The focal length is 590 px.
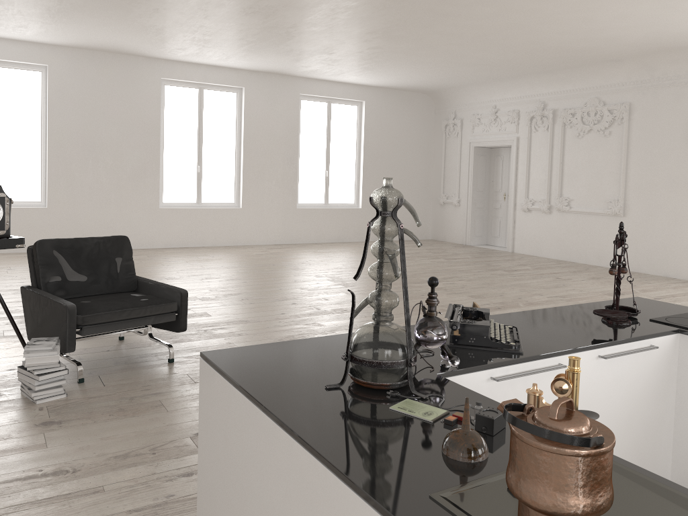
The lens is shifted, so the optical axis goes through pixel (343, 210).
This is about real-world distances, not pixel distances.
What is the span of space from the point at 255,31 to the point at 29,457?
24.6 feet

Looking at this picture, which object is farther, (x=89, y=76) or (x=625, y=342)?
(x=89, y=76)

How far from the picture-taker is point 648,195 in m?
10.7

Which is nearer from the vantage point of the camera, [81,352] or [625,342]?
[625,342]

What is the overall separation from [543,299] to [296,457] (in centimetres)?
705

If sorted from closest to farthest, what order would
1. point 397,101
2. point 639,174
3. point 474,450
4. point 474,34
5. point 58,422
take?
point 474,450, point 58,422, point 474,34, point 639,174, point 397,101

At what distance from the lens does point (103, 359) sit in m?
4.85

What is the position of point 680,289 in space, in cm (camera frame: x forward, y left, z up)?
(908, -514, -121)

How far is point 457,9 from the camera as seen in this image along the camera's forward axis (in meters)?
7.87

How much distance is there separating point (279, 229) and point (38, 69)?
5752mm

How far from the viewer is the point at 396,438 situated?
1.49 metres

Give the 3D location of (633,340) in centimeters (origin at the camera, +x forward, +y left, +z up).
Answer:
(257, -125, -56)

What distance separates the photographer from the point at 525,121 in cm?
1309

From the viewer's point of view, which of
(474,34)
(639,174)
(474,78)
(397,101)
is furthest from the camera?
(397,101)

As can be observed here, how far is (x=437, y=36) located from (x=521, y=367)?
312 inches

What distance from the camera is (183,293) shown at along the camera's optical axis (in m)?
4.81

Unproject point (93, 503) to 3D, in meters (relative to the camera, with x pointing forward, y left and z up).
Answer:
(2.74, 1.15, -1.35)

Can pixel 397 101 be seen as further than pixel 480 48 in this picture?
Yes

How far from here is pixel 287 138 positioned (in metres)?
13.5

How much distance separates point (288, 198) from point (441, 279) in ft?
17.2

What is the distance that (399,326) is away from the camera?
1.88 meters

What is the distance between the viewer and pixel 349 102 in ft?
47.4

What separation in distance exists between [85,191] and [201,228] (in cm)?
241
